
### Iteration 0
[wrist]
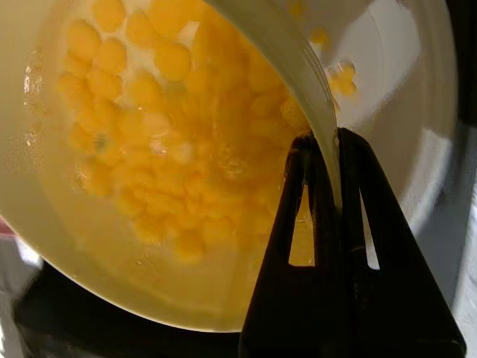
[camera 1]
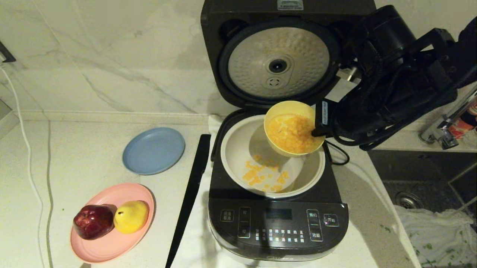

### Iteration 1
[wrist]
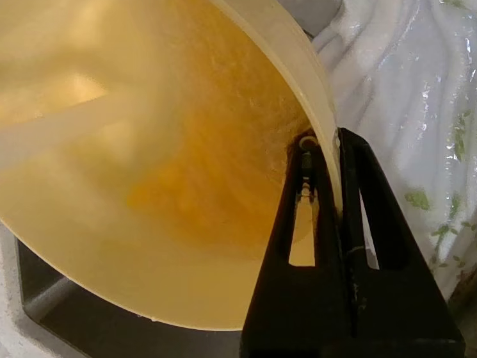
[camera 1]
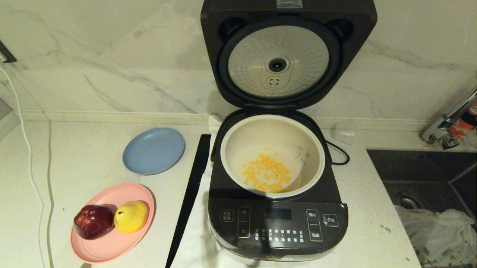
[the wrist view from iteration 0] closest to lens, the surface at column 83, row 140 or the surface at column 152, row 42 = The surface at column 152, row 42.
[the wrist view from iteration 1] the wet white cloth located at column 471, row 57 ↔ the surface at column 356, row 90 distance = 10.1 centimeters.
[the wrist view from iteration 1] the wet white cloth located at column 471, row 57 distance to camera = 31.2 centimeters.
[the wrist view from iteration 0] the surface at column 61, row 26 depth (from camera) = 17.7 centimeters.
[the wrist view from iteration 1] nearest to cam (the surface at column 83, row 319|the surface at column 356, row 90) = The surface at column 356, row 90.
